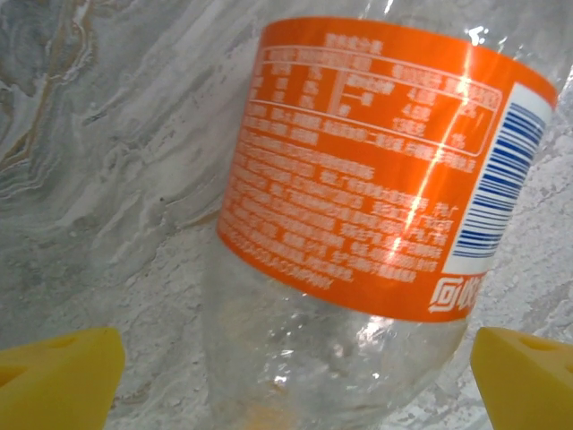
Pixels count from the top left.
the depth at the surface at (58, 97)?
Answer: Approx. 13.3 cm
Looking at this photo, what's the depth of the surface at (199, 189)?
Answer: Approx. 13.5 cm
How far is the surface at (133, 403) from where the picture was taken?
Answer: Approx. 15.8 cm
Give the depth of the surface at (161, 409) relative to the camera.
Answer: Approx. 15.8 cm
